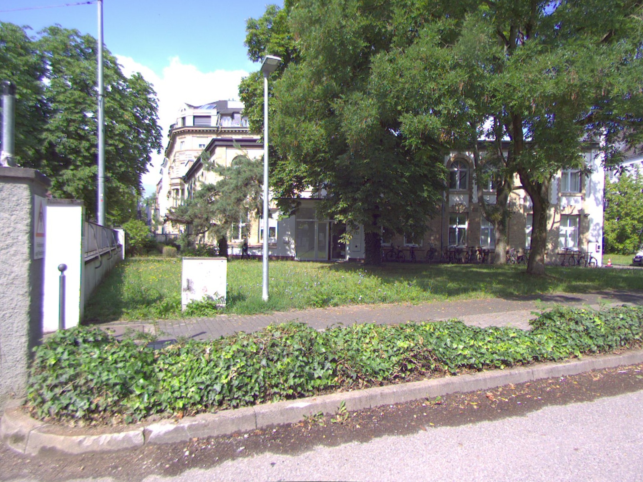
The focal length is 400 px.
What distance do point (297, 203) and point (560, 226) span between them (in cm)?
1801

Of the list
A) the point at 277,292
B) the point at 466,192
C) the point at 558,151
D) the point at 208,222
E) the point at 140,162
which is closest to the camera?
the point at 558,151

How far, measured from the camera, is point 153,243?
30.0 metres

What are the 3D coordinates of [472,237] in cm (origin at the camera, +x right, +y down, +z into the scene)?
(1011, -20, 2657)

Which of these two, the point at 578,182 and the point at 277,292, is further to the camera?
the point at 578,182

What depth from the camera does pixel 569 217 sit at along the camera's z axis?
2702 centimetres

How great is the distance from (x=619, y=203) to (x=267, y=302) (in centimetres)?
4216

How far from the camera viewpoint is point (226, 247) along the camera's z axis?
22.2m

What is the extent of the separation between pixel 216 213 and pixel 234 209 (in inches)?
49.1

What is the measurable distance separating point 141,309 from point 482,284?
853 centimetres

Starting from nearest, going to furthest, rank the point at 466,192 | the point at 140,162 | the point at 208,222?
the point at 208,222
the point at 466,192
the point at 140,162

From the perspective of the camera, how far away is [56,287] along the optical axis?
3.28 meters

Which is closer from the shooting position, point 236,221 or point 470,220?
point 236,221

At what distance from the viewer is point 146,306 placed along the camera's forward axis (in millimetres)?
7157

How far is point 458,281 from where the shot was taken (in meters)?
11.3

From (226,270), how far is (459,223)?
22.4m

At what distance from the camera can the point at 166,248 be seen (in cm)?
3193

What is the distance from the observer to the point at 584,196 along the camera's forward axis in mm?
26212

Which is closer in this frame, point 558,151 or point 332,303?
point 558,151

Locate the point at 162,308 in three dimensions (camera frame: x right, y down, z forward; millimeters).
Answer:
(-2853, 1162, 7038)

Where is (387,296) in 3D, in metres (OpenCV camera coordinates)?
(1.50, 1.22, 9.02)

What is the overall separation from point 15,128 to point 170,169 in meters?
57.8

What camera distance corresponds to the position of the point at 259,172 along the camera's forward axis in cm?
1977
